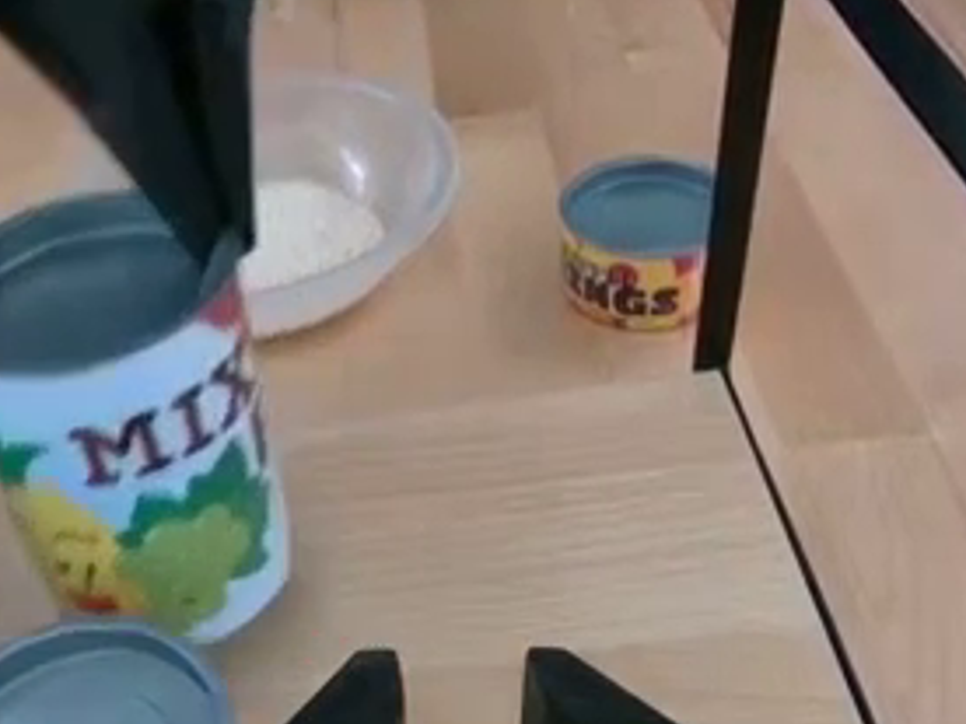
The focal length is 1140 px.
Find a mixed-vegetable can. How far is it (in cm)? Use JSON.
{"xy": [124, 452], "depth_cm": 22.4}
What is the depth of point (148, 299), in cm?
23.6
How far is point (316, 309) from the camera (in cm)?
41.7
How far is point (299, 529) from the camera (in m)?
0.312
